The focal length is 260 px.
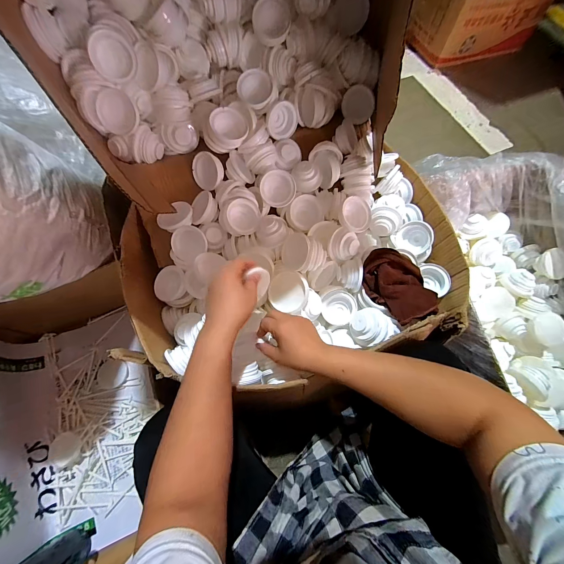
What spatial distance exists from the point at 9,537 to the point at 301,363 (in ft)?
2.33

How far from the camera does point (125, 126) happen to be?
502mm

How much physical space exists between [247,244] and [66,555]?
0.77 metres

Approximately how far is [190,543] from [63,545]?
62.1 cm

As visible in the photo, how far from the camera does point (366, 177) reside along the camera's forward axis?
1.894ft

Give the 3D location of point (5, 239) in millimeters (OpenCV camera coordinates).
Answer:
(-426, -66, 406)

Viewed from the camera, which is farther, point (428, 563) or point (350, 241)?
point (350, 241)

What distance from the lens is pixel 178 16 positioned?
18.75 inches

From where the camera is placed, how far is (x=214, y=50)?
1.787 ft

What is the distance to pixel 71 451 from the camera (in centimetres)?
66.7

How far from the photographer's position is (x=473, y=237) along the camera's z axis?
0.74m

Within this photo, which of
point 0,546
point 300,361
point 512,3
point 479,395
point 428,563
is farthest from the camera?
point 512,3

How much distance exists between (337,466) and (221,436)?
0.30 m

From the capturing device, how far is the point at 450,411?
0.29 metres

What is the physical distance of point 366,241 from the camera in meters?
0.59

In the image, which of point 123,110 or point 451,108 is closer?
point 123,110

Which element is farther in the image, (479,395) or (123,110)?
(123,110)

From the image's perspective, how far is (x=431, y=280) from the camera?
1.852 ft

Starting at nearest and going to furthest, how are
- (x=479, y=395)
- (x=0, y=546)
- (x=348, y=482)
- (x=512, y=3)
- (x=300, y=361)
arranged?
(x=479, y=395) → (x=300, y=361) → (x=348, y=482) → (x=0, y=546) → (x=512, y=3)

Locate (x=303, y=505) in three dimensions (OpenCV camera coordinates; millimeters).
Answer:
(33, 348, 410)

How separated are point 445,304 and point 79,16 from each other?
0.85 meters

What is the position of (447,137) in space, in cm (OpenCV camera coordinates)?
(84.9, -74.3, 134.9)

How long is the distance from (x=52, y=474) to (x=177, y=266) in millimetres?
622
